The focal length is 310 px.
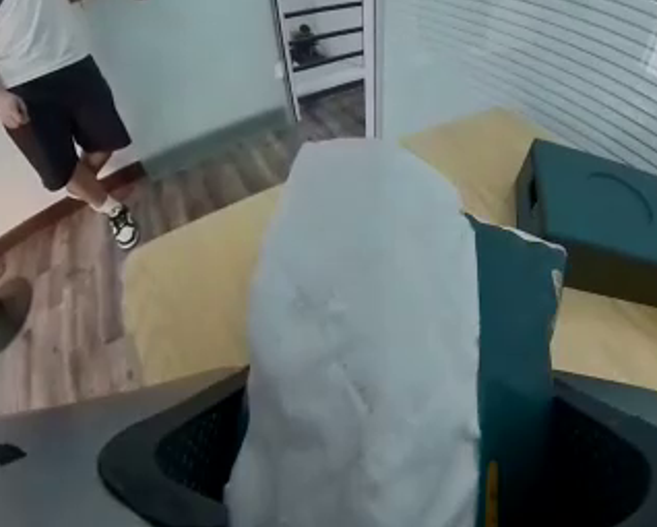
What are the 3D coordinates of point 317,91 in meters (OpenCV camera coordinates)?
(-0.108, -1.122, 1.884)

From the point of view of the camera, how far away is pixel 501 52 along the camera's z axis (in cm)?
45.1

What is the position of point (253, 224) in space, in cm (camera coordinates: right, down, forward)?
(-9.2, -4.6, 38.0)

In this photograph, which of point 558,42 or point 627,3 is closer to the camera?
point 627,3

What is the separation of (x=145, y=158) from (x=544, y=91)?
179.6cm

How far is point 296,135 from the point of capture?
173.2 cm

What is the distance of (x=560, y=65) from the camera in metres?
0.36

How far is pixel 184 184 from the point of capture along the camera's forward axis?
5.288 feet

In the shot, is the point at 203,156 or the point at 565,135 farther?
the point at 203,156

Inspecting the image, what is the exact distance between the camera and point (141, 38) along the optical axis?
1.10m

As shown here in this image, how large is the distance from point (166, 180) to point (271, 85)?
784mm

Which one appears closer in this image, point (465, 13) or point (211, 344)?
point (211, 344)

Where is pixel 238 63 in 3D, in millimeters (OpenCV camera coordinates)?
(-498, -994, 1400)

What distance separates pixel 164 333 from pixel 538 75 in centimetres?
68.2

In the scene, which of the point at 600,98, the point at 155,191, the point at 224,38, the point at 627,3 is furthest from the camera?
the point at 155,191

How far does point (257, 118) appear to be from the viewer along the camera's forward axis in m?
1.70

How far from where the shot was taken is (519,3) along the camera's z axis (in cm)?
35.7

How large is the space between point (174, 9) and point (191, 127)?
0.60 meters

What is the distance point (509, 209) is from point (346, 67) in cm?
203.5

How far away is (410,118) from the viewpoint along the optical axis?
2.704 feet

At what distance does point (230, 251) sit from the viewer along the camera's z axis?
1.194 ft

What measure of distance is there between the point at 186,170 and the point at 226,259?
156.9 centimetres

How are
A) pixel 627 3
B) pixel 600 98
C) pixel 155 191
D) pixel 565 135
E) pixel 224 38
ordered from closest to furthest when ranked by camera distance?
1. pixel 627 3
2. pixel 600 98
3. pixel 565 135
4. pixel 224 38
5. pixel 155 191
